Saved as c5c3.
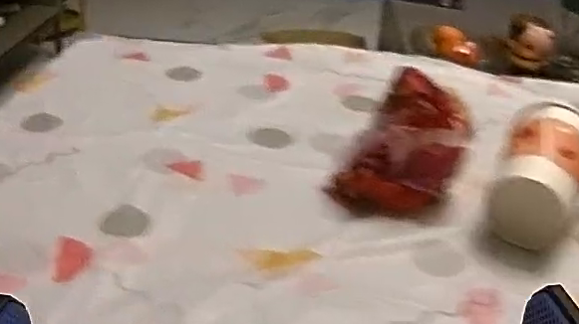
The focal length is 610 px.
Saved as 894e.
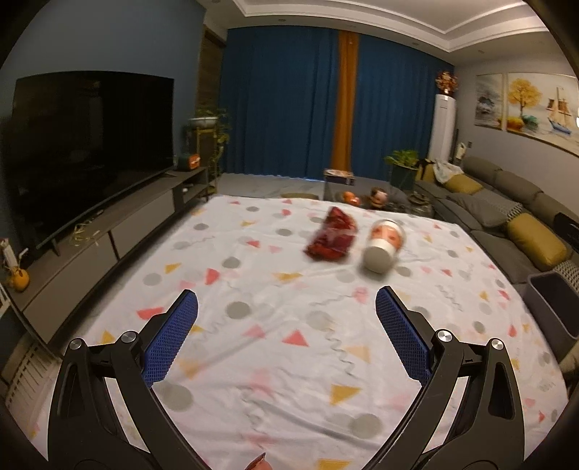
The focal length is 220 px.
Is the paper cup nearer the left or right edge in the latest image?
right
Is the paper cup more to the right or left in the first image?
right
